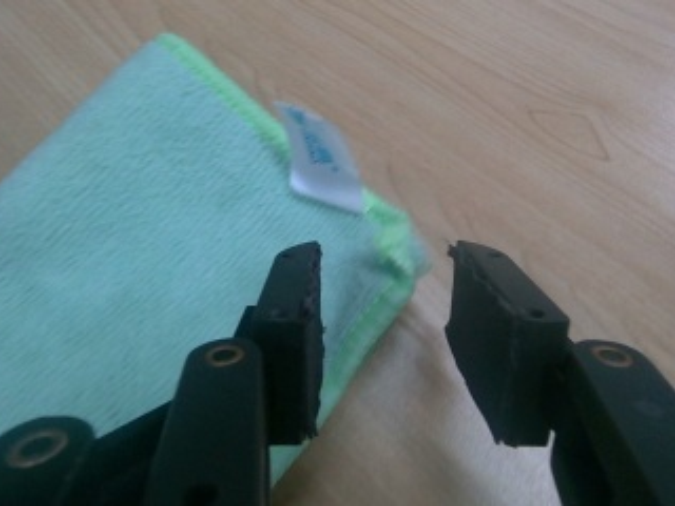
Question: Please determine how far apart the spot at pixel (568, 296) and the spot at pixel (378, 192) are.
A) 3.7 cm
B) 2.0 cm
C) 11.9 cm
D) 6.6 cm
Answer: D

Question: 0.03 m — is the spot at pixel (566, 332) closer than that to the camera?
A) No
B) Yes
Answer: A

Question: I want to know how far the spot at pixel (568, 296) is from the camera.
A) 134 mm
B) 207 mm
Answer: A

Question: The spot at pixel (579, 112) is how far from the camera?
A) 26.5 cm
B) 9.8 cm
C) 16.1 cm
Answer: C

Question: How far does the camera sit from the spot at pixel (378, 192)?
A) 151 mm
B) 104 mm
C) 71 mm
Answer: A

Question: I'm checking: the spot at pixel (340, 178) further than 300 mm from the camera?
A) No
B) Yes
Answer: A

